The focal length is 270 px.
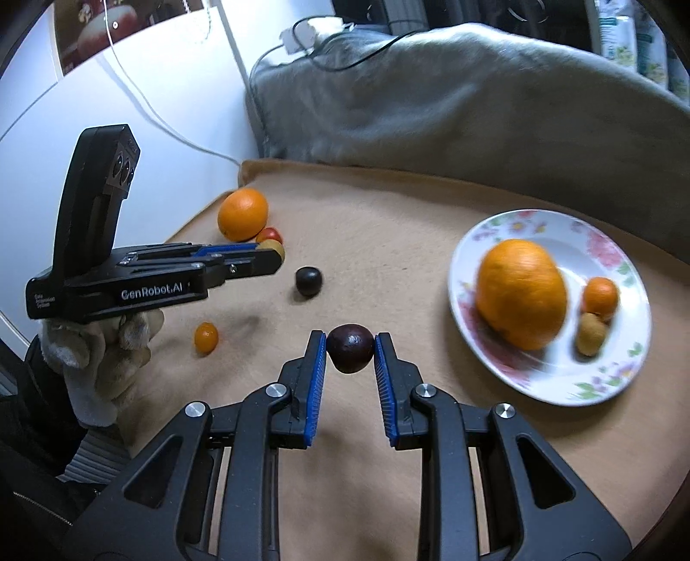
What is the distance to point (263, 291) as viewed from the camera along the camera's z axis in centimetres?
26.0

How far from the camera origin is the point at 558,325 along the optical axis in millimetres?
115

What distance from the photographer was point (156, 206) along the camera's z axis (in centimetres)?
35.4

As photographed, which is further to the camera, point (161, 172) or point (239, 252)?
point (161, 172)

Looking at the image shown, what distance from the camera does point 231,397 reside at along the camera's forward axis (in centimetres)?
18.2

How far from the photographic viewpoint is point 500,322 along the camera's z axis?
0.132m

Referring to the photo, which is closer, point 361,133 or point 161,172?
point 361,133

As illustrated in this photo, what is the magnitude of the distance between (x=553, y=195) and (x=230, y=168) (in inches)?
20.14

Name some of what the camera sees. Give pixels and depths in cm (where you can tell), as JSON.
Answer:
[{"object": "dark plum", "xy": [349, 348], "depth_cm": 11.5}, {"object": "large orange", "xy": [521, 294], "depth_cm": 11.9}, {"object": "floral plate", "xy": [621, 380]}]

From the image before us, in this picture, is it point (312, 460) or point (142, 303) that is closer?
point (142, 303)

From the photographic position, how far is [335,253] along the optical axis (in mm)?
273

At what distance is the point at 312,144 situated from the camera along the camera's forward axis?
39.6 centimetres

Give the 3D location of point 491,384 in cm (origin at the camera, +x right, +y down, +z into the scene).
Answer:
(9.5, 7.3, 14.5)

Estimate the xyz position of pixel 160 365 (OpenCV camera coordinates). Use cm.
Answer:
(-19.5, 9.7, 21.6)

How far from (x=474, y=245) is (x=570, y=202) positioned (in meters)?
0.144

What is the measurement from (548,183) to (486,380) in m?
0.210

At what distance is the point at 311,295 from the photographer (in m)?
0.242

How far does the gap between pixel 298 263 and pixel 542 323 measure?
23.1cm
